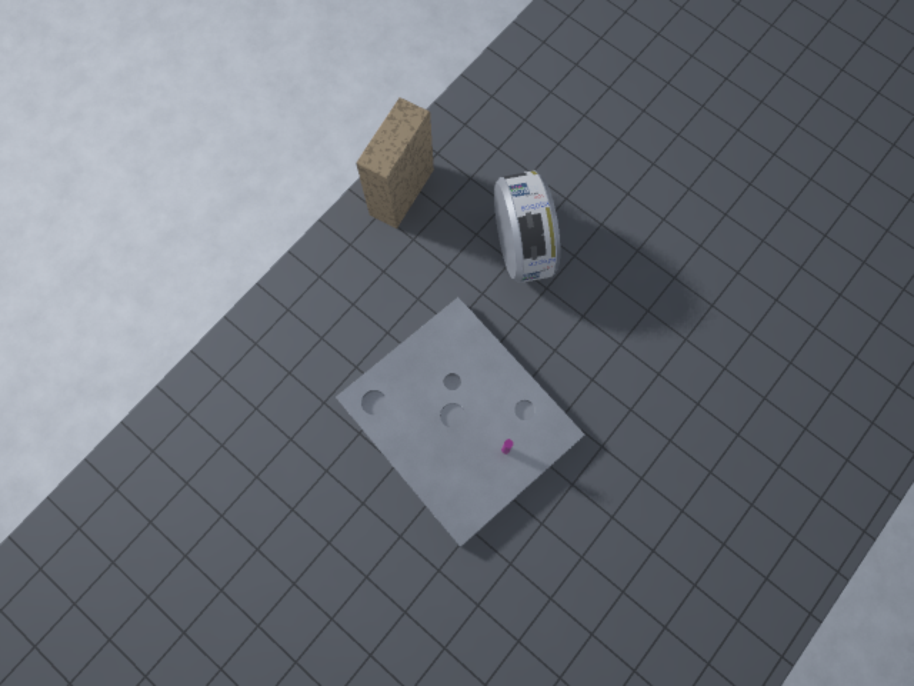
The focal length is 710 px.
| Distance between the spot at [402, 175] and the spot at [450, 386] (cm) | 17.2 |
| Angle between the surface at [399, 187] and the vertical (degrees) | 0 |
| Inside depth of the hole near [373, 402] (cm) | 0.6 |
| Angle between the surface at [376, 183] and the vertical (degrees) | 0 |
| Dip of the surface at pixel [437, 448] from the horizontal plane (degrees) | 0 |
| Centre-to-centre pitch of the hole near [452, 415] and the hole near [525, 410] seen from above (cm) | 5.7 |
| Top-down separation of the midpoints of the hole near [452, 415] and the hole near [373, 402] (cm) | 6.3 |
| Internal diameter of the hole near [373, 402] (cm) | 2.0 |
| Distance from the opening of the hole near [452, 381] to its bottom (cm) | 0.8 |
